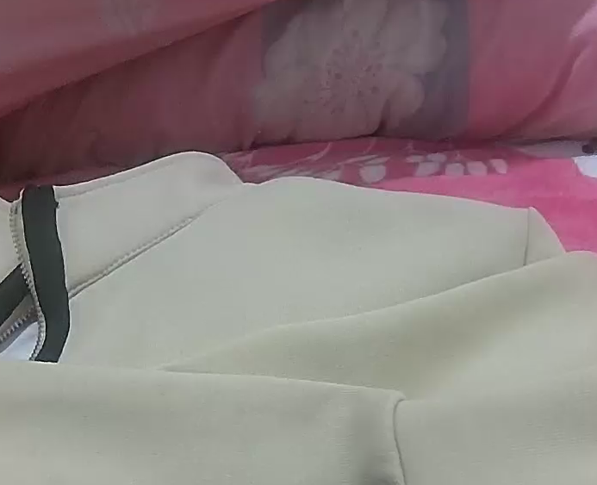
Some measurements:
How do the point at column 355, row 121 and the point at column 153, row 287 compare, which is closer to the camera?

Of the point at column 153, row 287 and the point at column 355, row 121, the one nearer the lens is the point at column 153, row 287.

Which of the two, the point at column 115, row 51 or the point at column 348, row 311, is further from the camera?

Checking the point at column 115, row 51 against the point at column 348, row 311, the farther from the camera turns out to be the point at column 115, row 51.

camera to the point at column 490, row 374 distance pls
(Unit: centimeters)

The distance between the lens and the point at column 490, row 374 is 16.9 centimetres.

does the point at column 158, row 482 sit further than 8 centimetres away from the lens

yes

Find the depth of the point at column 510, row 382. (Unit: centimeters)

The point at column 510, row 382 appears at a camera distance of 14.6 centimetres.

Taking depth into account, what's the distance between the point at column 348, row 311 and the point at column 115, row 51? (Unit: centimeters)

The point at column 115, row 51 lies at a distance from the point at column 348, row 311 of about 24.3 centimetres.

